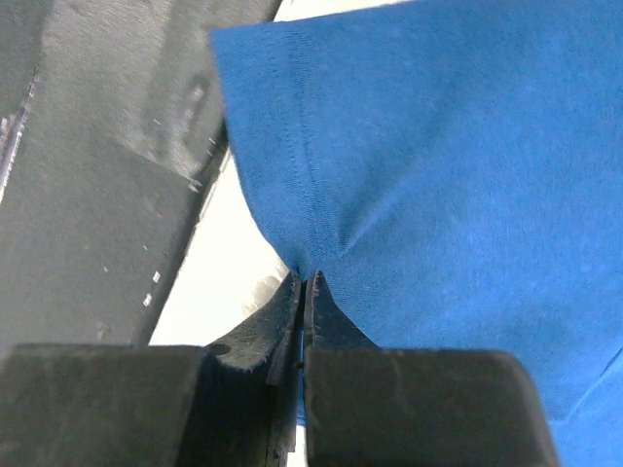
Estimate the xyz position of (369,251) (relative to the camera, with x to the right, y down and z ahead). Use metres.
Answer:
(0.019, 0.008, 0.147)

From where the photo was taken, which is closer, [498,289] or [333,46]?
[333,46]

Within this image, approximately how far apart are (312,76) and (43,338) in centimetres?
15.0

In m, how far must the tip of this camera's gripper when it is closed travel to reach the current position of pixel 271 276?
0.014

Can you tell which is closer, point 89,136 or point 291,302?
point 291,302

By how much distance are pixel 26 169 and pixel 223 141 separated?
7.2 cm

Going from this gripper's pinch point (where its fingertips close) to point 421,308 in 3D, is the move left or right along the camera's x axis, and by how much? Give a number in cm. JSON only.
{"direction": "right", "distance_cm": 4.7}

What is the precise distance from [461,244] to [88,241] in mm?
144

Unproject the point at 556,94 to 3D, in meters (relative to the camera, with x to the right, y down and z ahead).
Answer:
(0.083, -0.048, 0.132)

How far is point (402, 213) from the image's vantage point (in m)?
0.143

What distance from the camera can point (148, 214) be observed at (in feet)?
0.474

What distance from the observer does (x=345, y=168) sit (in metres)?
0.139

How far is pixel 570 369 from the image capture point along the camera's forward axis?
6.16 inches

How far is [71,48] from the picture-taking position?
127 mm

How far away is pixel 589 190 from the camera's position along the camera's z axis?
0.463ft

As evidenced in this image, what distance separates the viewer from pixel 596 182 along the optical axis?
140mm

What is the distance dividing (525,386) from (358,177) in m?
0.113

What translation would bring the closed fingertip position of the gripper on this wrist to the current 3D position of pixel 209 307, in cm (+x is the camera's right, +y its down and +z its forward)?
(-4.0, 1.3, 0.7)

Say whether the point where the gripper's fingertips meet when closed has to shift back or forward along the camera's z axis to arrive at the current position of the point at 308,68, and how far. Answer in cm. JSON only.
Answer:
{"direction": "back", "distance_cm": 1.8}

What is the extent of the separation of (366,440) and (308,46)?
5.03 inches

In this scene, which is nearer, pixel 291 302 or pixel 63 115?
pixel 291 302

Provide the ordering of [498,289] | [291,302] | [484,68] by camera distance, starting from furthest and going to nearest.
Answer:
[498,289]
[484,68]
[291,302]

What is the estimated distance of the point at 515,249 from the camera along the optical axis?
0.486 ft

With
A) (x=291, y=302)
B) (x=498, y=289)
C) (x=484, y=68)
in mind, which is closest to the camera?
(x=291, y=302)

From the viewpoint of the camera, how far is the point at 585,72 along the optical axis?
130 mm

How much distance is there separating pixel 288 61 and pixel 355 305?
0.093 meters

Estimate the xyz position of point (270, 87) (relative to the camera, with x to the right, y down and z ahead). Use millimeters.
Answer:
(-17, -50, 133)
